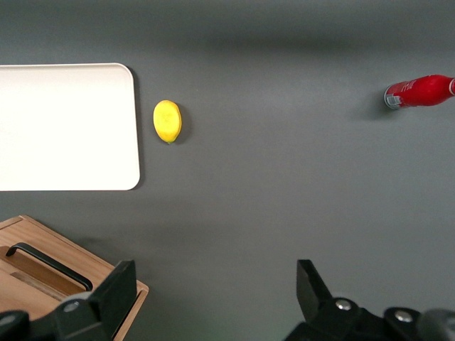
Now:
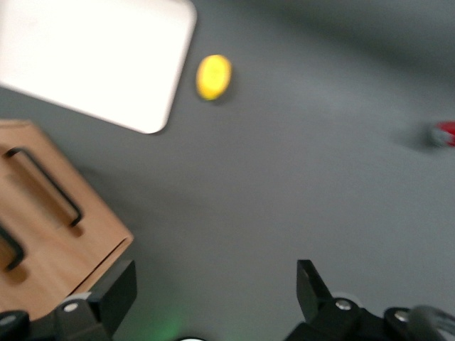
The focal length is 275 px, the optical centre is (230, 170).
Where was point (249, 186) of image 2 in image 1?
[236, 205]
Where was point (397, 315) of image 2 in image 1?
on the gripper
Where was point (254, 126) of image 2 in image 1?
[221, 149]
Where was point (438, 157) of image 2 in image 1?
[399, 119]
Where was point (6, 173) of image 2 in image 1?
[11, 272]
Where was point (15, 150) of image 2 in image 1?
[14, 249]
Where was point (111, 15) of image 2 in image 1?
[61, 98]
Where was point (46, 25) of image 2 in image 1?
[8, 126]
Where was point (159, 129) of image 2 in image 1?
[138, 181]
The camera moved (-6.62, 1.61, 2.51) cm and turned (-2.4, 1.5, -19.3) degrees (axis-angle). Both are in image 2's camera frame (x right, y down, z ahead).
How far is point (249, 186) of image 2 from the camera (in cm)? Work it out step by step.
Same point in image 1: (236, 205)
Lens distortion: small
With the camera's turn undone = (236, 205) rotated by (2.4, -1.5, 19.3) degrees = (219, 192)
Shift in x = 219 - 249 = -30 px
Pixels from centre = 219 - 230 = -11 px
Depth = (focal length * move right - pixels from centre * move ahead) / shift = (275 * (-6.62) - (-11) * 2.51) / (-30) = (-1820.5 - (-27.61)) / (-30) = -1792.89 / (-30) = 59.8 cm
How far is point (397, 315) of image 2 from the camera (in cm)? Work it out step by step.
Same point in image 1: it moves with the camera, so can't triangulate
Depth ≈ 9.0 cm
